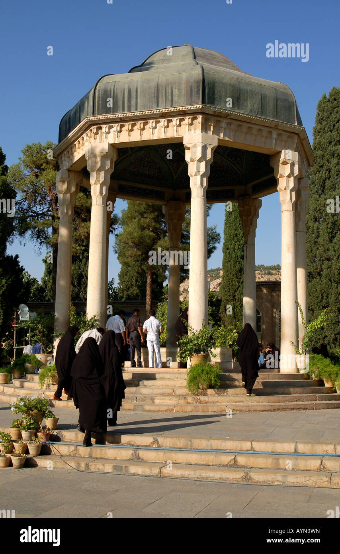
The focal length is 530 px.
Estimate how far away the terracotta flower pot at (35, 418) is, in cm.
795.7
